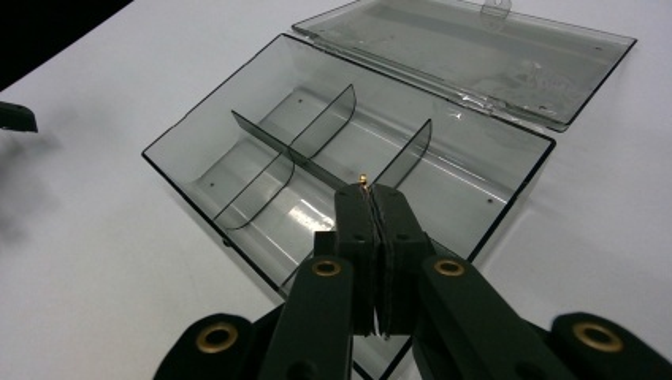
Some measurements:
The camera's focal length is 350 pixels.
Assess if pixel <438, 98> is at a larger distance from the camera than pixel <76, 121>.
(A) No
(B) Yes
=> A
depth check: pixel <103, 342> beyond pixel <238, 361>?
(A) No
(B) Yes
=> B
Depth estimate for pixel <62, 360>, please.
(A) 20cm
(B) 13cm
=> A
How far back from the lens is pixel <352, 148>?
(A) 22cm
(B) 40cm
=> A
